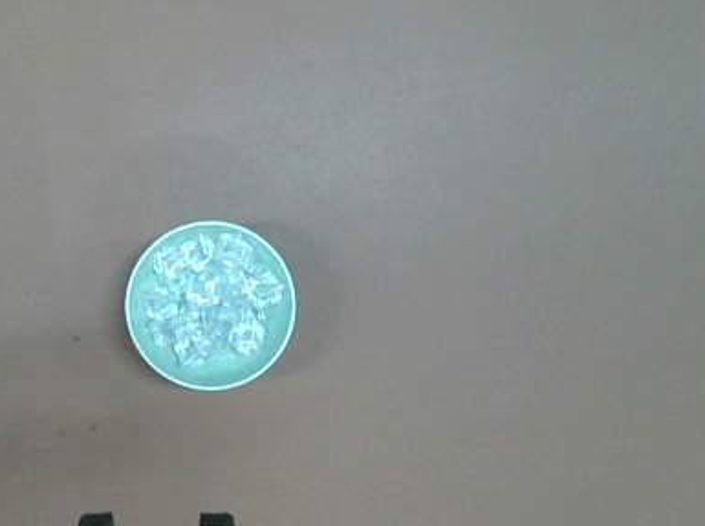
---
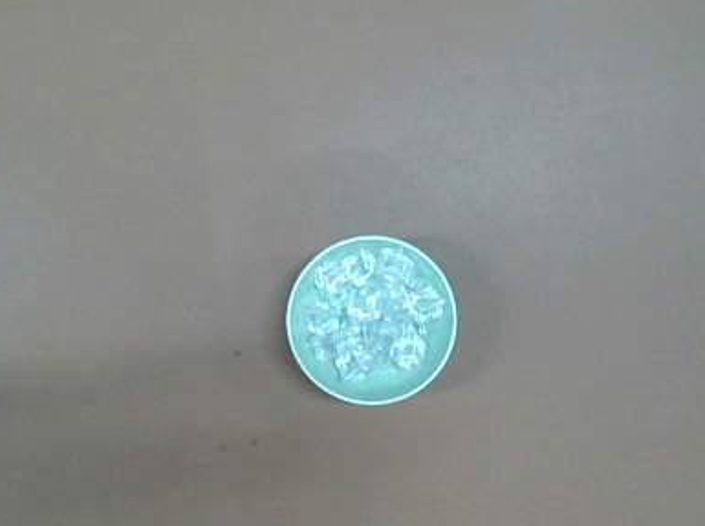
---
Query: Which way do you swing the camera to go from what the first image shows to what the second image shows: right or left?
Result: left
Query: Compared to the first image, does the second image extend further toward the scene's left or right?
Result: left
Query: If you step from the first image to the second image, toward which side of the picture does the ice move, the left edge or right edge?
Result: right edge
